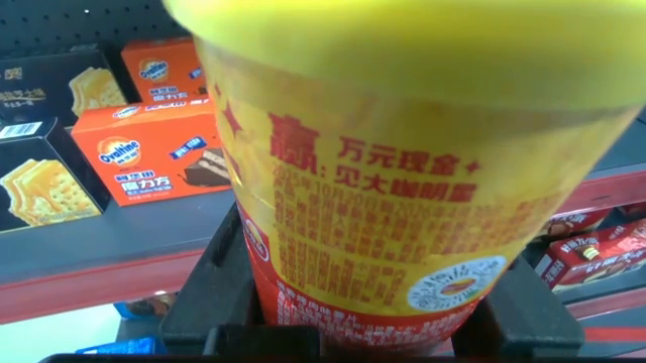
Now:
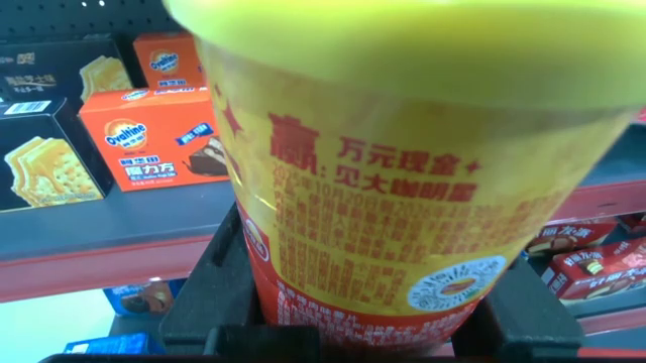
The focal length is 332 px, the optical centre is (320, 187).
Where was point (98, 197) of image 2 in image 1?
[96, 213]
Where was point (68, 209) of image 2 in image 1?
[66, 226]
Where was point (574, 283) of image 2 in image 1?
[571, 269]
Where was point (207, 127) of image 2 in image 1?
[200, 140]
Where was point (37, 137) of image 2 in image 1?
[31, 160]
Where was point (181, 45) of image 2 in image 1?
[170, 53]
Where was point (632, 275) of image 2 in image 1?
[627, 259]
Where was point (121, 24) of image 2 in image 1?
[107, 34]
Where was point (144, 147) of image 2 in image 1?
[139, 163]
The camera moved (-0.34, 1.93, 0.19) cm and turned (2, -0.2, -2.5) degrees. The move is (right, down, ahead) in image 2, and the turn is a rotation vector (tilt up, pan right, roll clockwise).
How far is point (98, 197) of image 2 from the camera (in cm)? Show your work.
Match in image 1: (96, 213)
Lens distortion: small
With the camera's turn undone = (96, 213) rotated by (-2, 0.2, 2.5) degrees = (96, 215)
Shift in y = 215 - 197 = 18 px
Pixels from centre = 215 - 187 = 28 px
Depth = (focal length * move down - pixels from centre * move ahead) / shift = (332 * 1.93 - 28 * 0.19) / 18 = (640.76 - 5.32) / 18 = 635.44 / 18 = 35.3 cm
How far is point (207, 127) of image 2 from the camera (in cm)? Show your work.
Match in image 1: (200, 140)
Lens distortion: small
With the camera's turn undone = (200, 140) rotated by (-2, 0.2, 2.5) degrees = (204, 147)
Shift in y = 147 - 127 = 20 px
Pixels from centre = 147 - 187 = -40 px
Depth = (focal length * move down - pixels from centre * move ahead) / shift = (332 * 1.93 - (-40) * 0.19) / 20 = (640.76 - (-7.6)) / 20 = 648.36 / 20 = 32.4 cm
